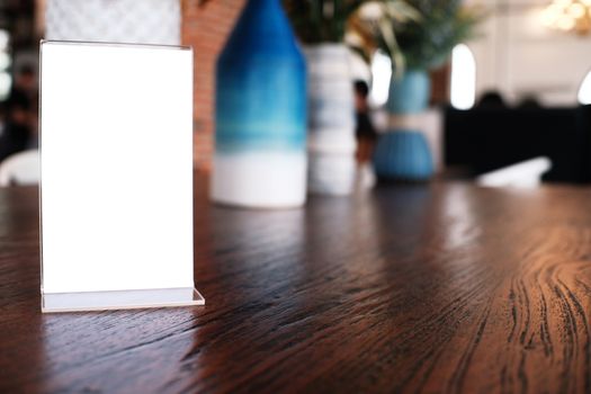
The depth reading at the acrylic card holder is 0.83 meters.
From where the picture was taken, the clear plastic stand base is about 0.82 meters away.
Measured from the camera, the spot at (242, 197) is 1.24 meters away.
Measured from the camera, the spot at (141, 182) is 0.83 meters away.
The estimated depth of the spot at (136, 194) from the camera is 0.83 meters.
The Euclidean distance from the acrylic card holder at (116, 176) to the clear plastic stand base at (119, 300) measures 0.09 meters.
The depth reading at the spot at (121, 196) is 0.83 meters.
